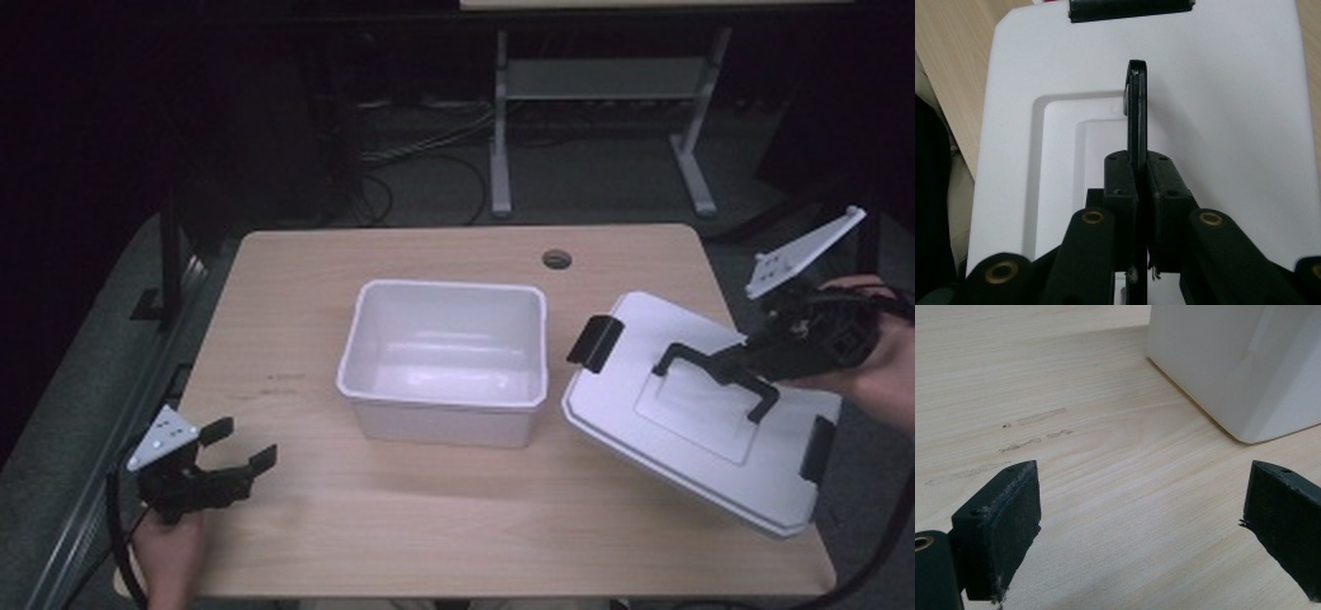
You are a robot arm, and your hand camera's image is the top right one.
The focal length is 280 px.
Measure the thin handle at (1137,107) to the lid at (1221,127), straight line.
5.2 centimetres

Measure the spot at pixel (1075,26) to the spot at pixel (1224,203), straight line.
12.3 centimetres

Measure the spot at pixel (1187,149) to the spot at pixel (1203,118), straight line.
1.6 centimetres

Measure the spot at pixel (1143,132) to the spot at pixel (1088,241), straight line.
4.5 centimetres

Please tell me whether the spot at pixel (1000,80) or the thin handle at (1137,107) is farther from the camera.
the spot at pixel (1000,80)

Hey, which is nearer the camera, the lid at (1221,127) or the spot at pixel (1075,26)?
the lid at (1221,127)

